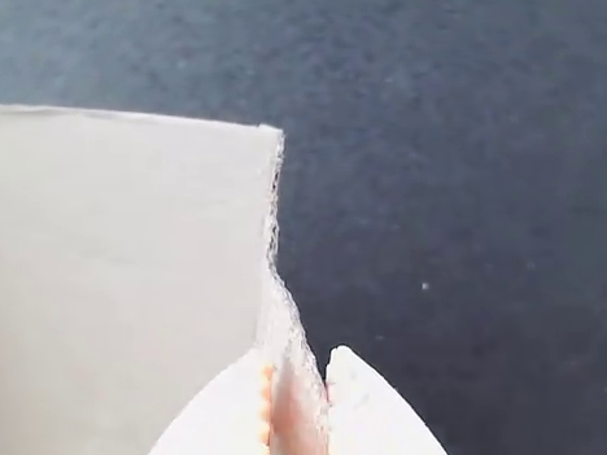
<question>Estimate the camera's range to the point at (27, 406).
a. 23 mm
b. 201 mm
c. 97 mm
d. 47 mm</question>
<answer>b. 201 mm</answer>
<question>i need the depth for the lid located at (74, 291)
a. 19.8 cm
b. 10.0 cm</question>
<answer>a. 19.8 cm</answer>
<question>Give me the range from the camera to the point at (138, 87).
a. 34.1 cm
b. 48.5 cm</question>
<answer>a. 34.1 cm</answer>
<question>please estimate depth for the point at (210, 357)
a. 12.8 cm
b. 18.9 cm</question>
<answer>b. 18.9 cm</answer>
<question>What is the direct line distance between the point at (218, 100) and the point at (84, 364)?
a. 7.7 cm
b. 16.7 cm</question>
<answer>b. 16.7 cm</answer>
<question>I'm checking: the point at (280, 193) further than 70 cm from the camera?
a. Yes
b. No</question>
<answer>b. No</answer>
